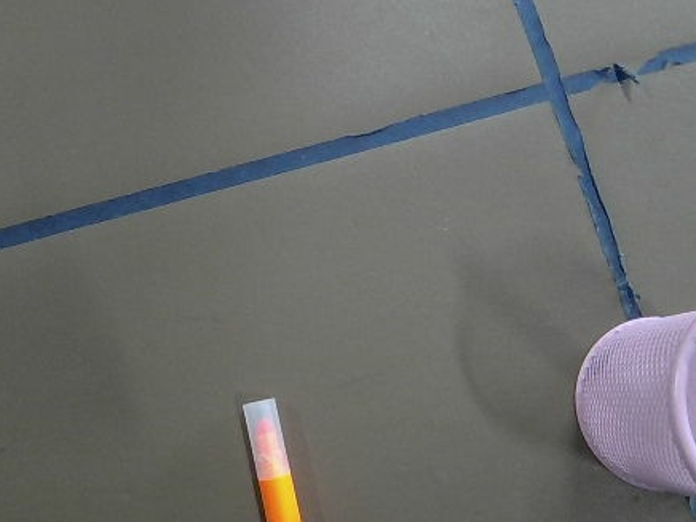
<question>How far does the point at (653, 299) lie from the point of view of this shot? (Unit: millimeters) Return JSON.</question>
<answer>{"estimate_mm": 379}</answer>
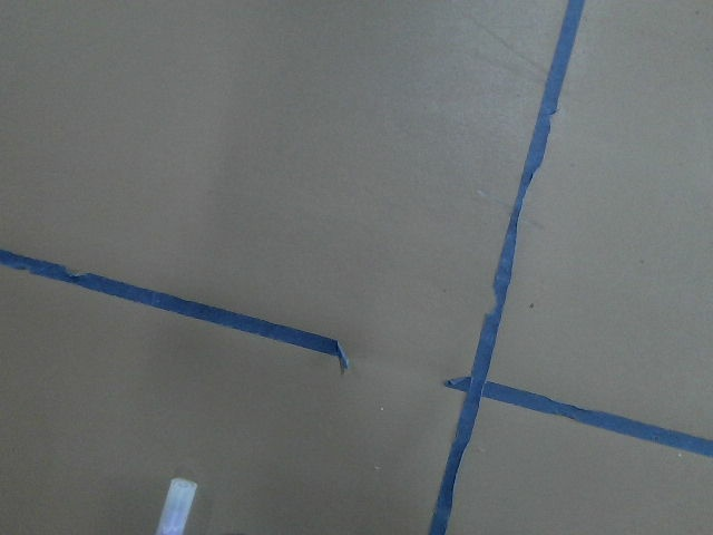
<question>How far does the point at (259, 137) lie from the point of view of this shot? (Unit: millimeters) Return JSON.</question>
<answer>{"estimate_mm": 334}</answer>
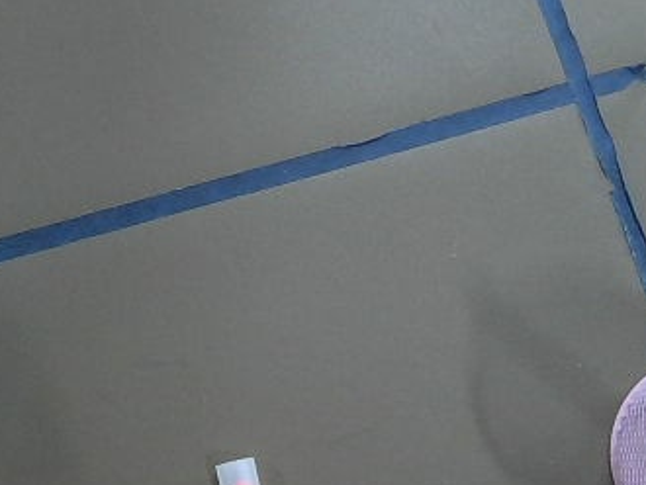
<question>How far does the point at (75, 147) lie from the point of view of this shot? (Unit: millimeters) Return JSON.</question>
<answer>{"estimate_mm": 390}</answer>
